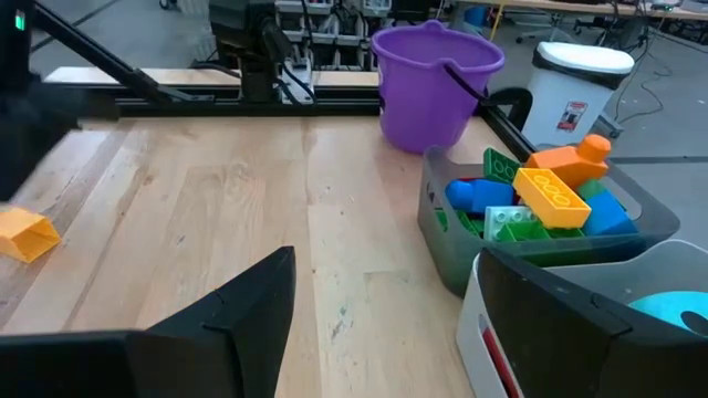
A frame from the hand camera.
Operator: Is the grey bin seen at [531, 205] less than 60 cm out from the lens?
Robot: yes
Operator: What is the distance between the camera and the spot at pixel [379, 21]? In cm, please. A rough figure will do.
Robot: approximately 209 cm
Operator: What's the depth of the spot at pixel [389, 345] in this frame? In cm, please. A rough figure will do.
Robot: approximately 28 cm
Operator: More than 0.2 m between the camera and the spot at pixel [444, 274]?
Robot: yes
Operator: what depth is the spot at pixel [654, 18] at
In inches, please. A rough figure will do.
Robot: approximately 80 in
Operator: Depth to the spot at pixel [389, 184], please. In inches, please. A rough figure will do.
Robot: approximately 17 in
